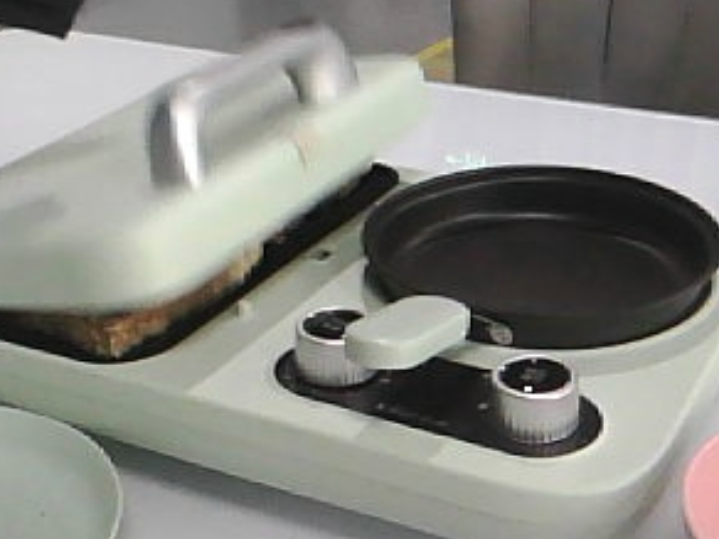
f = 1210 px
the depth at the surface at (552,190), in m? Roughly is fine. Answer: I'd say 0.62 m.
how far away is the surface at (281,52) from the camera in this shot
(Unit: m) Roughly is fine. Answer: 0.55 m from the camera.
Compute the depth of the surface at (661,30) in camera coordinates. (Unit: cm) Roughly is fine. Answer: The camera is 177 cm from the surface at (661,30).
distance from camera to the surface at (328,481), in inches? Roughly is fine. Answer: Depth: 18 in.
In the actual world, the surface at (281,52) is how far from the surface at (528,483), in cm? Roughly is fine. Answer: Estimated: 24 cm.
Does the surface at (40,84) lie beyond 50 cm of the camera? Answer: yes
